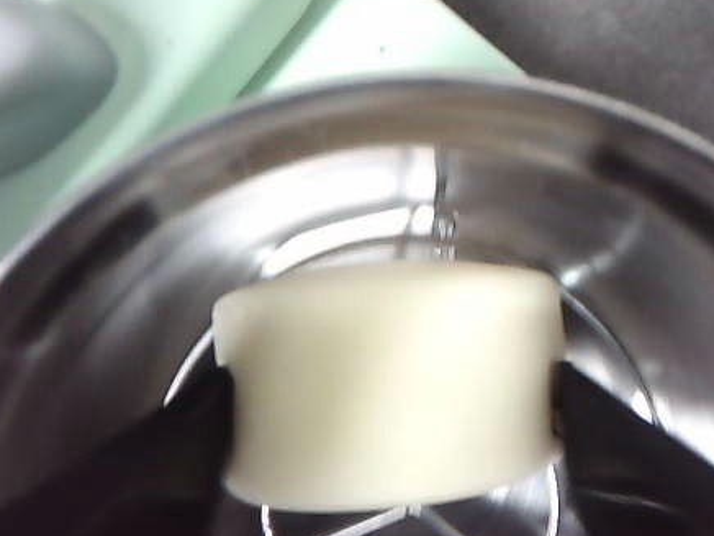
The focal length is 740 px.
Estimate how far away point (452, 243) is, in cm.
12.9
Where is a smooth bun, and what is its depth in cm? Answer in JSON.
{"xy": [393, 379], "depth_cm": 10.0}
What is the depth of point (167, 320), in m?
0.127
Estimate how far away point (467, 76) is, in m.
0.100
